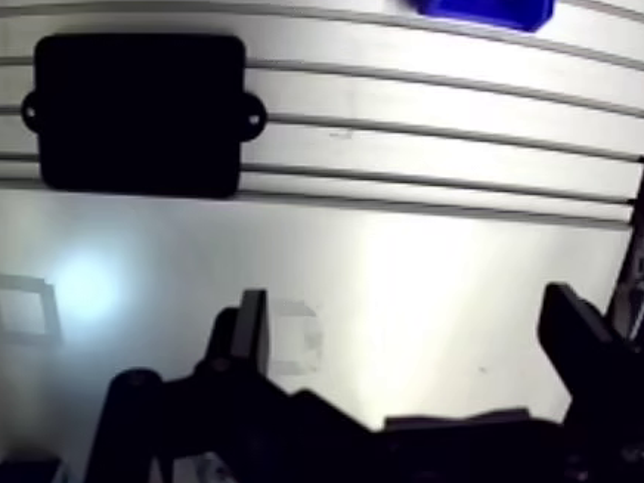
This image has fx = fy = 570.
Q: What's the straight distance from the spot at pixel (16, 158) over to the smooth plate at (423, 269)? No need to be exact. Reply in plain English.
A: Around 17 inches.
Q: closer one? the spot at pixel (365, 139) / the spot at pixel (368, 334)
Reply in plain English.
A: The spot at pixel (365, 139).
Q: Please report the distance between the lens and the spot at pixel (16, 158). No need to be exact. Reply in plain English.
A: Roughly 20 inches.
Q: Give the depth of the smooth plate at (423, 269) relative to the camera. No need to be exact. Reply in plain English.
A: Approximately 23 inches.
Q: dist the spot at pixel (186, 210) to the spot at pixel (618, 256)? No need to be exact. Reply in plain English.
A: Roughly 18 inches in a straight line.
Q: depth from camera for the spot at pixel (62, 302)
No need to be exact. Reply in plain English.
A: Roughly 23 inches.
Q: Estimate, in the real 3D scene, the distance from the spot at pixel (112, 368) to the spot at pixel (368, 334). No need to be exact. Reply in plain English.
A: Roughly 12 inches in a straight line.
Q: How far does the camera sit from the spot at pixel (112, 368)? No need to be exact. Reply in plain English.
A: Close to 24 inches.
